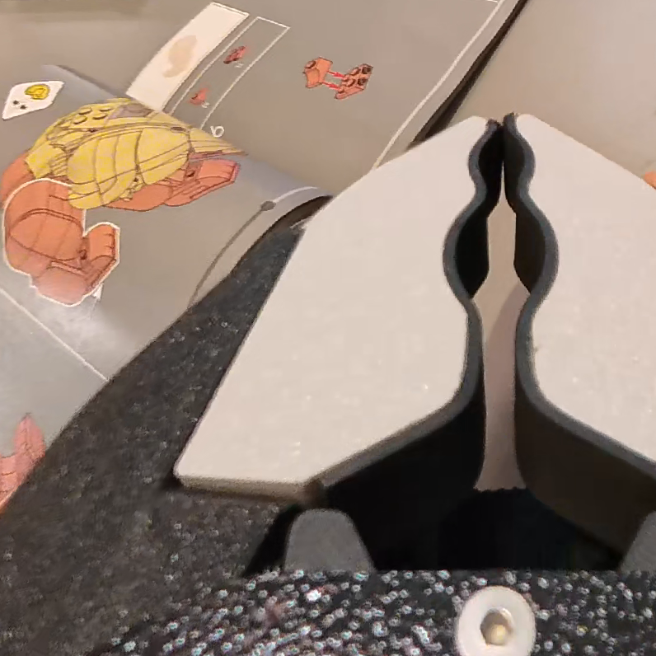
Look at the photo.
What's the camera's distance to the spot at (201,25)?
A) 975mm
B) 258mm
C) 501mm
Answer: B)
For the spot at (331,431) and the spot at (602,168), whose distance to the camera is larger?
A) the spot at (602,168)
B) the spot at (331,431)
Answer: A)
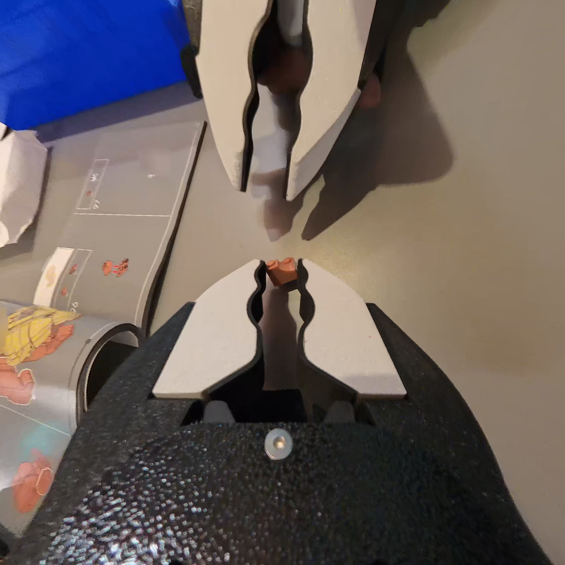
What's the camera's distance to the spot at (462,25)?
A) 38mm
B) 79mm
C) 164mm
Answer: C)
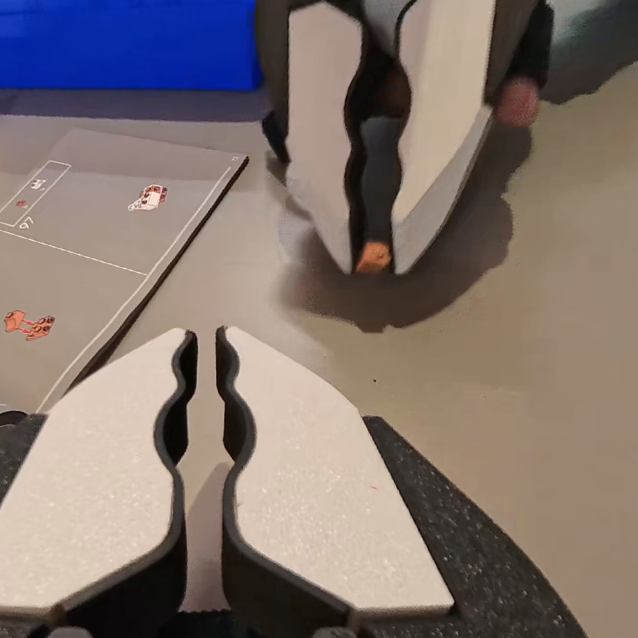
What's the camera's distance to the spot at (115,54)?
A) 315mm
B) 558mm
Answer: A)
